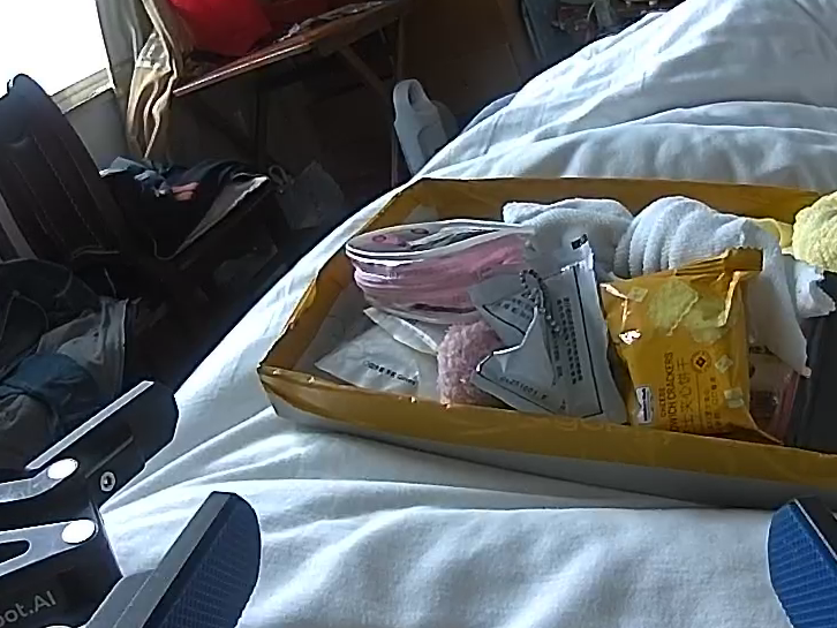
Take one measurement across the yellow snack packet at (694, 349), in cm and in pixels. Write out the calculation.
Actual size ≈ 5.0 cm
Edge pixels: (617, 356), (748, 345)
Size in the image = sqrt((748 - 617)^2 + (356 - 345)^2) = 131 px
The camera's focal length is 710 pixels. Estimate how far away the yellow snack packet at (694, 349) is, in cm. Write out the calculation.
Distance = focal length * actual size / size in the image = 710 * 5.0 / 131 = 27.1 cm
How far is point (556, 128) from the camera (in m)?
0.660
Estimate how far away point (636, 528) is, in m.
0.227
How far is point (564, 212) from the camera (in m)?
0.340
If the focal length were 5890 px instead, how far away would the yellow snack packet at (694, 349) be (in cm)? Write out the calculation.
Distance = focal length * actual size / size in the image = 5890 * 5.0 / 131 = 224.8 cm
